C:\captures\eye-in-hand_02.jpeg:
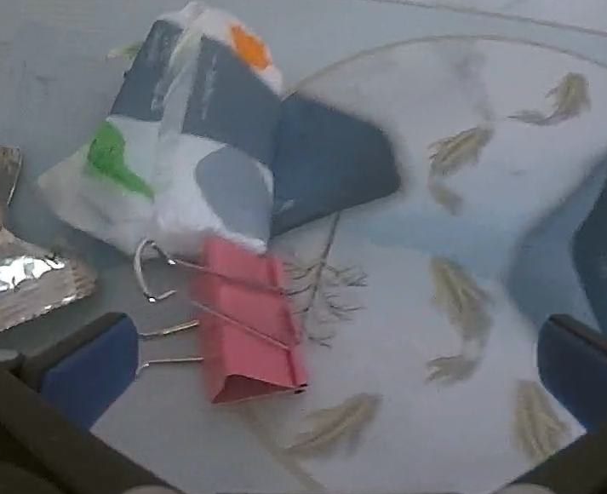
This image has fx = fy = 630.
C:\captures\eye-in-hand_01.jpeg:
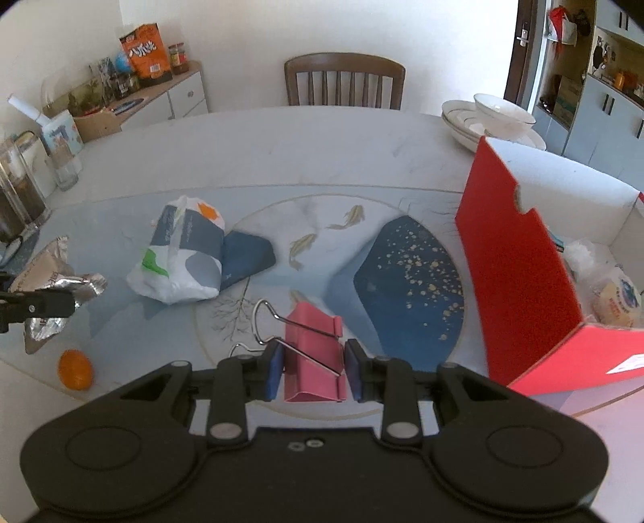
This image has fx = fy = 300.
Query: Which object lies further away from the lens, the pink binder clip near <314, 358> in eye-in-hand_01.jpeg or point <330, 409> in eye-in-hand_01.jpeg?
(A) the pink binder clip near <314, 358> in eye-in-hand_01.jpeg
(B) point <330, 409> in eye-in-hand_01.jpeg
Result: B
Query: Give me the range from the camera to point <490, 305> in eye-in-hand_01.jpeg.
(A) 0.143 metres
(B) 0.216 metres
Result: B
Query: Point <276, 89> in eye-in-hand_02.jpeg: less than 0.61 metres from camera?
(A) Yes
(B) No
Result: A
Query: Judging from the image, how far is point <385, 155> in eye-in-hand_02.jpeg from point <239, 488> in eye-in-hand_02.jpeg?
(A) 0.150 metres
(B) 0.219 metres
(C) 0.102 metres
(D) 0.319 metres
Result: A
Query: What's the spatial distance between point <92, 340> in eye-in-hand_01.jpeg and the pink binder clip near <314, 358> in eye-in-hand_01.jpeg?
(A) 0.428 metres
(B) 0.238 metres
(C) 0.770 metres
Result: B
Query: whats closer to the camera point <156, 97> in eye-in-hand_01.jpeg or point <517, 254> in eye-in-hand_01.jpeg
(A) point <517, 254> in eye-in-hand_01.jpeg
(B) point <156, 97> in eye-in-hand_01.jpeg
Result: A
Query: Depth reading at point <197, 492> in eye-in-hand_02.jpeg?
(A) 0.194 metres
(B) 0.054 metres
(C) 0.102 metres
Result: A
